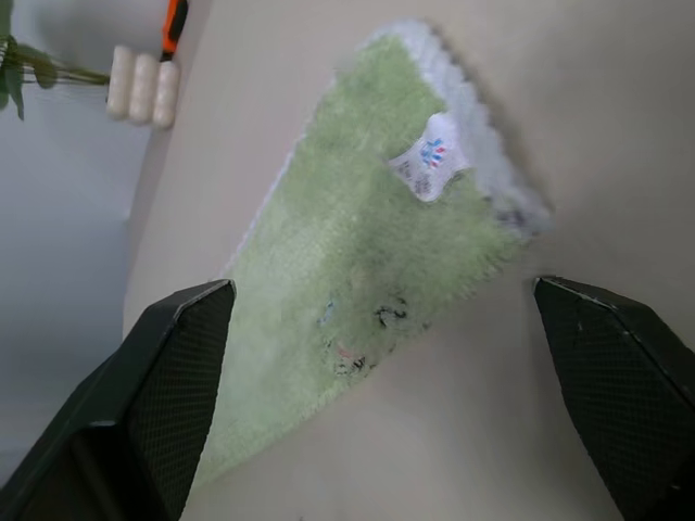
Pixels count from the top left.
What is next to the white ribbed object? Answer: An orange and black object is next to the white ribbed object, near the top edge of the photo.
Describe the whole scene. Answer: A fuzzy light green cloth with a pale scalloped edge and a white tag lies on a plain beige surface, between two black gripper jaws. At the top left are a white ribbed object with green leaves on a stem beside it and part of an orange and black object. A pale bluish-grey area fills the left side.
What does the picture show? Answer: It shows a gripper's view of a light green fuzzy cloth on a beige surface, with a few small items near the top left.
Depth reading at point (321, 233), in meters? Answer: 0.177 metres.
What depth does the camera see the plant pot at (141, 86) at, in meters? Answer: 0.545 metres.
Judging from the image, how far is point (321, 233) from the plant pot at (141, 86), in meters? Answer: 0.495 metres.
